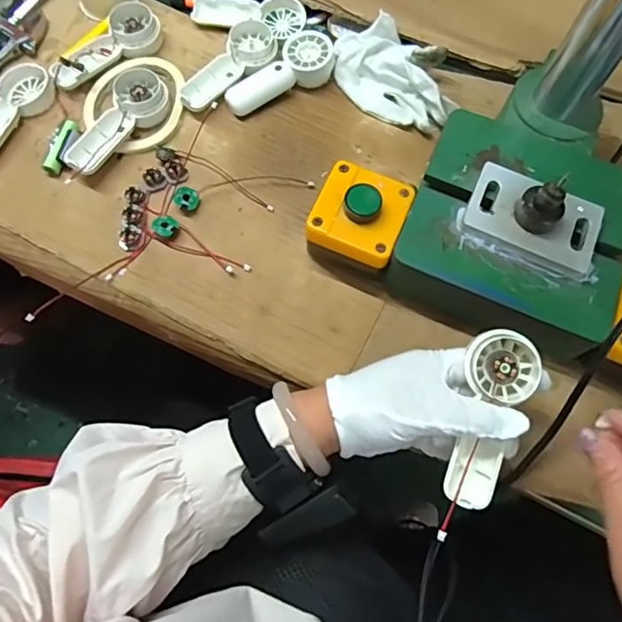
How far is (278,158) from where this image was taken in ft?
1.558

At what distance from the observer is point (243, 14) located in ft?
1.687

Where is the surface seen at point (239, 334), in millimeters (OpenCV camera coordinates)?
(-55, 17, 429)

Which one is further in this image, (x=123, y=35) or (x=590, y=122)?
(x=123, y=35)

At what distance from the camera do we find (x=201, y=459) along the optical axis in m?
0.373

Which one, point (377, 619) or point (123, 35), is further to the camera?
point (123, 35)

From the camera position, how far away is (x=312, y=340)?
425 millimetres

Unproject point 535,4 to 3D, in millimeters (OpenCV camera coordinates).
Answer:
(229, -312, 507)

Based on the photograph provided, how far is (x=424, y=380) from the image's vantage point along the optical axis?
35.2cm

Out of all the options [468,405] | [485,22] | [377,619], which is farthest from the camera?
[485,22]

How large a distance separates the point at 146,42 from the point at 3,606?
45.0 cm

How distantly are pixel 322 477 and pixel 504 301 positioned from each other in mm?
181

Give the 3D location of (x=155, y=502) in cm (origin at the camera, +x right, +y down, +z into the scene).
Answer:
(-9.6, 11.7, 35.6)

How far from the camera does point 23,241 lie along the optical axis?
458 mm

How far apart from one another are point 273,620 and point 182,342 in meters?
0.211

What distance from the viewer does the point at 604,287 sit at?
1.263ft

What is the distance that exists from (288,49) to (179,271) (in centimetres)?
23.0

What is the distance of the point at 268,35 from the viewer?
0.493 metres

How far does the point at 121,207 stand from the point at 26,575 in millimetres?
266

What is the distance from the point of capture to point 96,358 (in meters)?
1.192

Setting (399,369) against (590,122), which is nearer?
(399,369)

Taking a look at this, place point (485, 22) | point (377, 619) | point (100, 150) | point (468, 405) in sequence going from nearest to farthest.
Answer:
1. point (468, 405)
2. point (377, 619)
3. point (100, 150)
4. point (485, 22)

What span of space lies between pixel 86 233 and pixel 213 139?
5.39 inches
